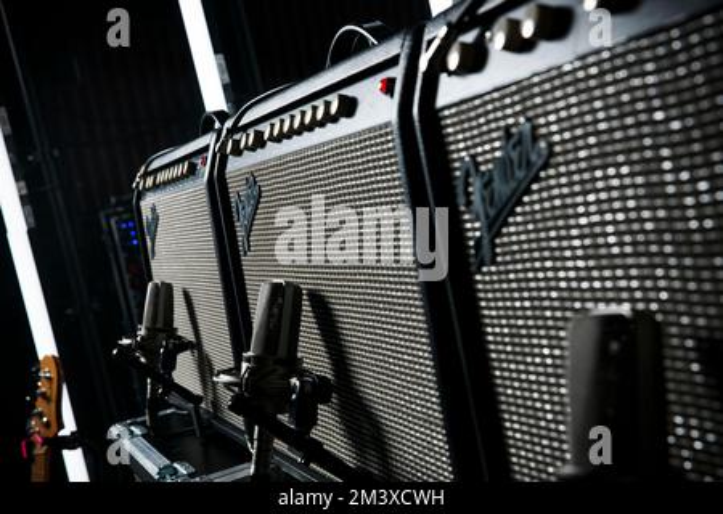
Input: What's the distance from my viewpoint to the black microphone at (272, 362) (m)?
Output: It's 1.05 m away.
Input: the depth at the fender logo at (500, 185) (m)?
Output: Close to 0.80 m.
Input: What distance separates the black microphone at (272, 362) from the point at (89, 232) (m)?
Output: Somewhere around 1.58 m.
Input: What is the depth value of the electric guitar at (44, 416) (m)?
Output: The depth is 2.21 m.
